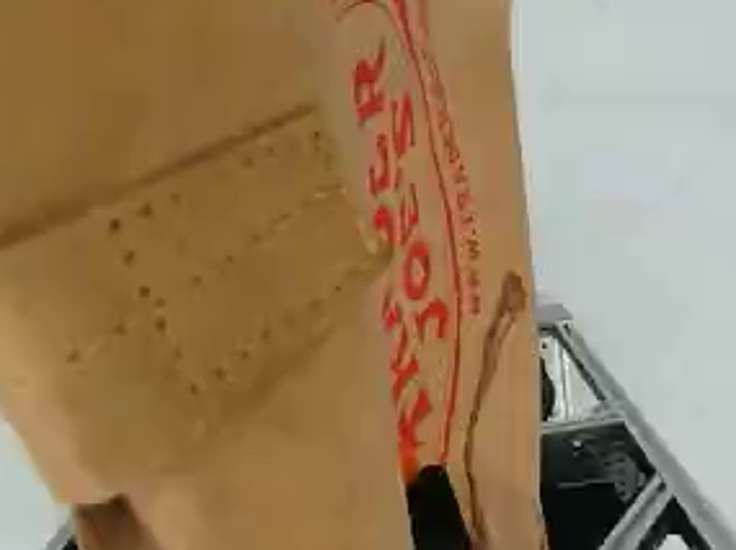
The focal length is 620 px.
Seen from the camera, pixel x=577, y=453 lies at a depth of 53.5 cm.
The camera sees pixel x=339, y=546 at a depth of 11.2 cm.
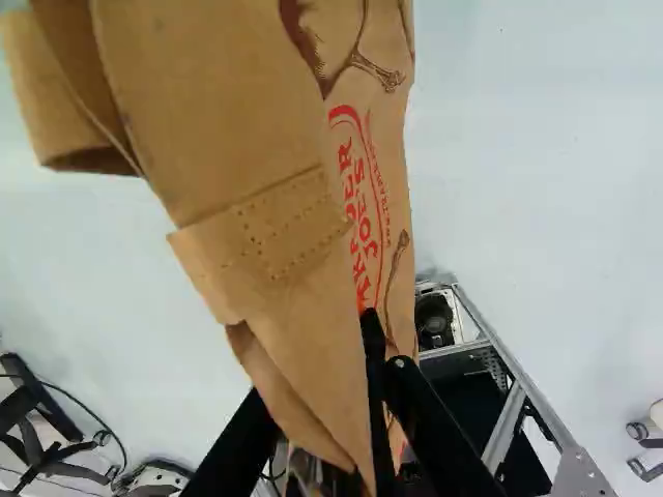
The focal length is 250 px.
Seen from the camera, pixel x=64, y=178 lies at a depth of 66.6 cm.
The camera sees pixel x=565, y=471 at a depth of 27.2 cm.
